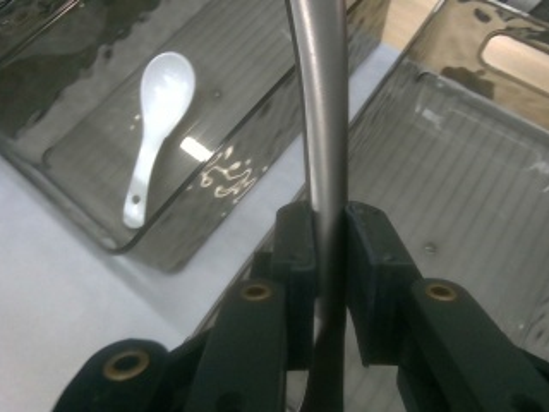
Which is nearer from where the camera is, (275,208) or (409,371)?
(409,371)

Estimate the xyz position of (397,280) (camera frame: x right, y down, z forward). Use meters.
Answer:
(0.023, 0.014, 0.068)

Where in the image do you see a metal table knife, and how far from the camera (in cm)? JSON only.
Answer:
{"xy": [321, 103], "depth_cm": 8.4}

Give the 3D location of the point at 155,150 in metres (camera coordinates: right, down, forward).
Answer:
(-0.086, -0.040, 0.274)

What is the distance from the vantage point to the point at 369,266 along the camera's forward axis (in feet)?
0.226

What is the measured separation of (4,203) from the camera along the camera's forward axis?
0.291 metres

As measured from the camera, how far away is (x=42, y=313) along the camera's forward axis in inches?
10.23

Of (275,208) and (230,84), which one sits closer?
(275,208)

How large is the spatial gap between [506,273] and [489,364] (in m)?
0.227

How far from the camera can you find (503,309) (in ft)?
0.754

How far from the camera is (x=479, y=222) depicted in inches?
9.85

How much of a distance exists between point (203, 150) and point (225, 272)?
95mm

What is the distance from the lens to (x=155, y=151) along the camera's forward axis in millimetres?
274

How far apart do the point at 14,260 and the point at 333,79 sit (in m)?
0.284

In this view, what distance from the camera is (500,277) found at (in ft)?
0.777

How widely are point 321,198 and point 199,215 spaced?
0.157 meters

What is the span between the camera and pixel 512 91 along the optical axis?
26.0cm

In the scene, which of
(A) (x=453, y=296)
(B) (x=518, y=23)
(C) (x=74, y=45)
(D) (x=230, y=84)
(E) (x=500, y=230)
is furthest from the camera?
(D) (x=230, y=84)
